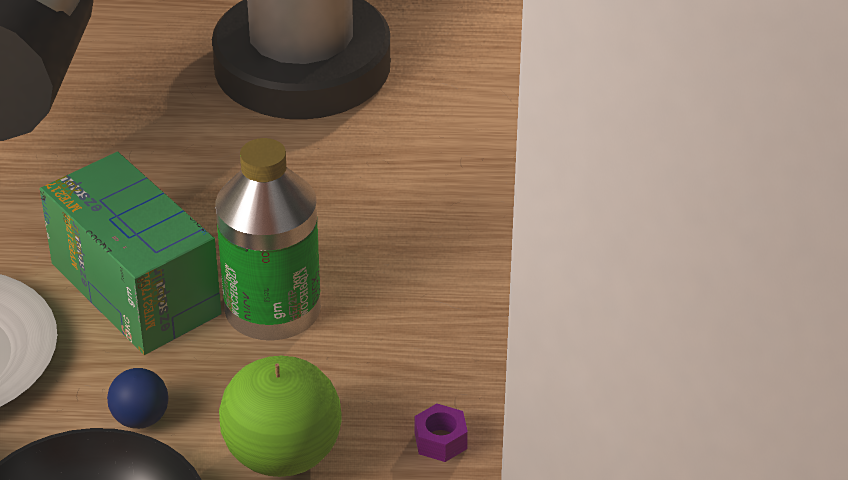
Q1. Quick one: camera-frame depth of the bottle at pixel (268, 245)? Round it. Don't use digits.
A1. One hundred thirty-one centimetres.

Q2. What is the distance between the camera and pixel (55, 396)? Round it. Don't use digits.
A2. One hundred thirty-three centimetres.

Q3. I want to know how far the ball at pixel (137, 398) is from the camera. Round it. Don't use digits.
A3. One hundred twenty-eight centimetres.

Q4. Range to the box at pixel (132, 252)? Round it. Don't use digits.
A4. One hundred thirty-three centimetres.

